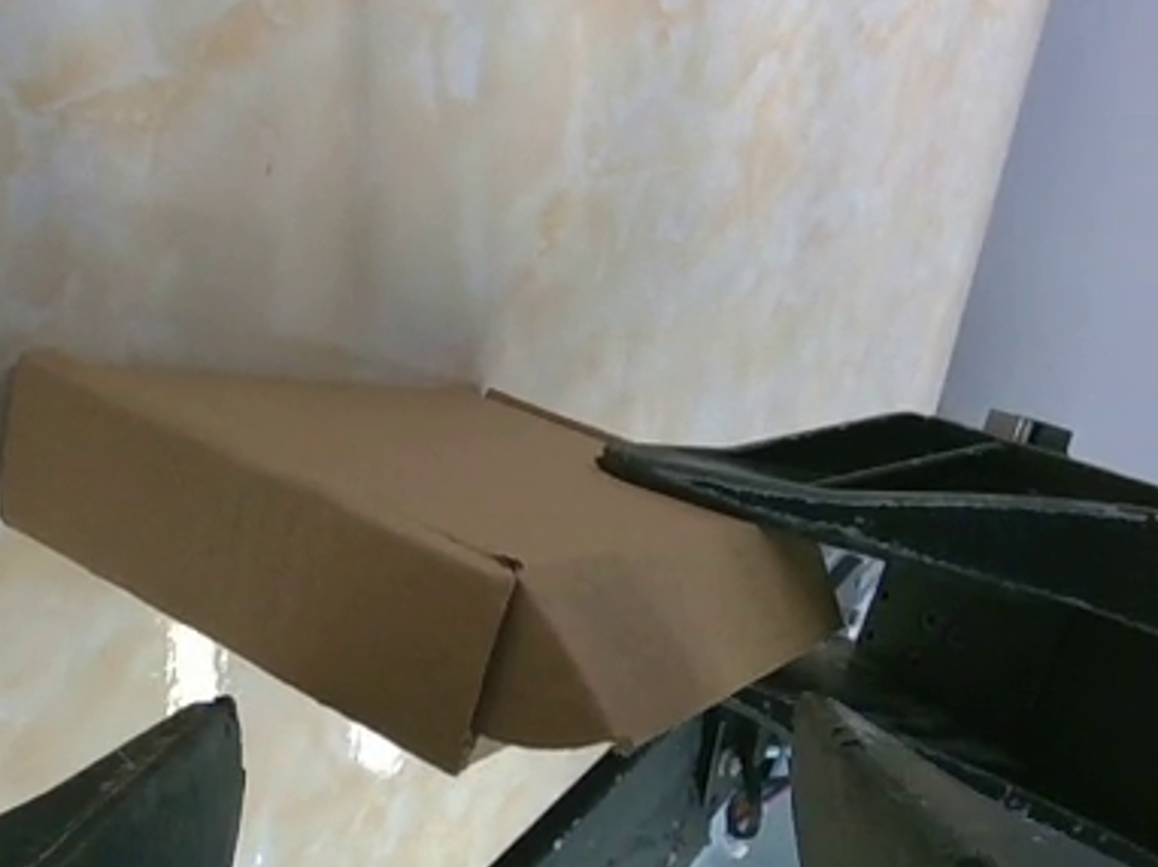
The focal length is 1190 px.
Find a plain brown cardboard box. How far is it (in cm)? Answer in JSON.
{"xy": [422, 553], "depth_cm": 13.9}
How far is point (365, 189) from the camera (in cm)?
22.1
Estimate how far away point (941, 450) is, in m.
0.245
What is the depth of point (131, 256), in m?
0.180
